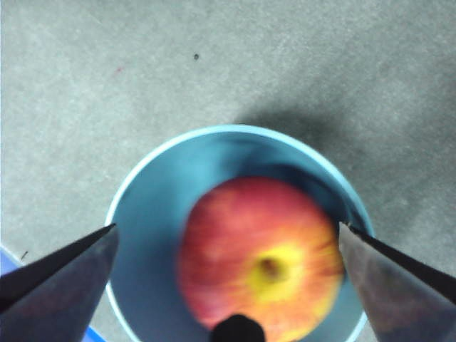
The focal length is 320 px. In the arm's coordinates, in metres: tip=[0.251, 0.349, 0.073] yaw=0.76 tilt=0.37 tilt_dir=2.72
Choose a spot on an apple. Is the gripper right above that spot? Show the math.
Apple: pixel (258, 258)
Spot straight below the gripper: (233, 231)
Error right in the image ≈ 0.011 m
Error up in the image ≈ -0.009 m
Image right, in the arm's axes = (cos(yaw), sin(yaw)) = (cos(0.76), sin(0.76)) = (0.725, 0.689)
Image up, in the arm's axes = (-sin(yaw), cos(yaw)) = (-0.689, 0.725)
Move = error right × image right + error up × image up = 0.011 × (0.725, 0.689) + (-0.009) × (-0.689, 0.725) = (0.014, 0.001) m
Target = tip + move = (0.251, 0.349) + (0.014, 0.001) = (0.265, 0.350) m
Length of the move = √(0.014² + 0.001²) = 0.014 m
Lined up (within 0.02 m)? 0.014 < 0.02, so yes
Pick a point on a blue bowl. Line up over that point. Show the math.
Blue bowl: pixel (155, 197)
Spot straight below the gripper: (233, 231)
Error right in the image ≈ -0.045 m
Error up in the image ≈ 0.011 m
Image right, in the arm's axes = (cos(yaw), sin(yaw)) = (cos(0.76), sin(0.76)) = (0.725, 0.689)
Image up, in the arm's axes = (-sin(yaw), cos(yaw)) = (-0.689, 0.725)
Move = error right × image right + error up × image up = -0.045 × (0.725, 0.689) + 0.011 × (-0.689, 0.725) = (-0.040, -0.023) m
Target = tip + move = (0.251, 0.349) + (-0.040, -0.023) = (0.211, 0.326) m
Length of the move = √((-0.040)² + (-0.023)²) = 0.046 m
Lined up to begin with (within 0.02 m)? 0.046 ≥ 0.02, so no
